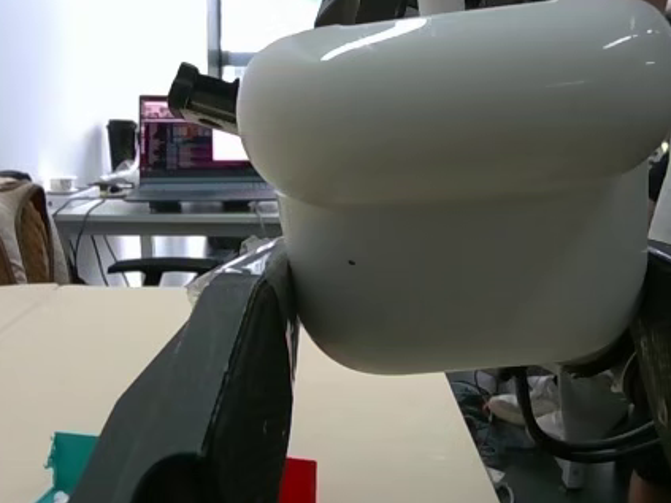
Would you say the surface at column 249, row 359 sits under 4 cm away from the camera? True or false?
False
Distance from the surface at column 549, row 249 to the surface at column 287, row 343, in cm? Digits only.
3.8
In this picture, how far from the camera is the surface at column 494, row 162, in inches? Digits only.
2.8
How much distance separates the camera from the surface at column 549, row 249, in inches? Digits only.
3.2
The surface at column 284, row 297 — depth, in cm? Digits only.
8.9
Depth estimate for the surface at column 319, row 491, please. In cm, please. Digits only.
37.6
